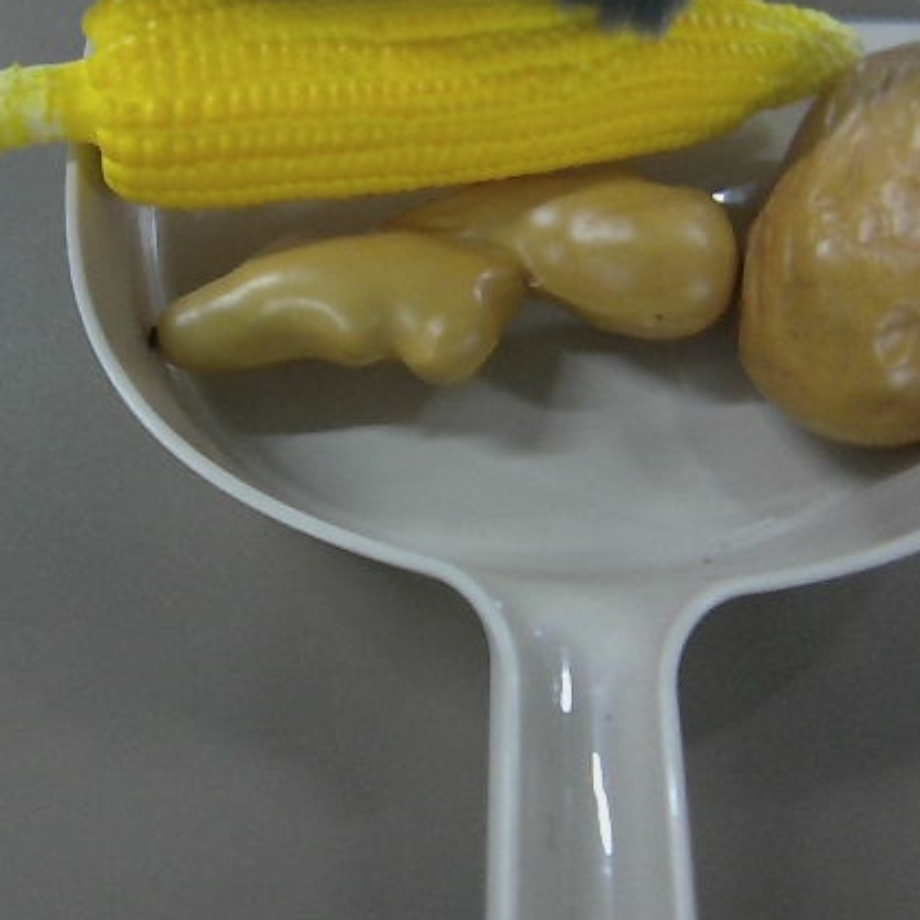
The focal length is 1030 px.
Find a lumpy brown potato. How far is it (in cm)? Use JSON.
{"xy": [888, 243], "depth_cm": 20.5}
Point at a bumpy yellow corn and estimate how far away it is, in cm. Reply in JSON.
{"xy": [402, 78], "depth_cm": 21.6}
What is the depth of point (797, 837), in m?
0.23
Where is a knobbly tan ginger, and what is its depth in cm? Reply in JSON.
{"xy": [468, 274], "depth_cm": 23.0}
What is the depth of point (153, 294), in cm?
25.3
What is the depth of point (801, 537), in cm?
22.6
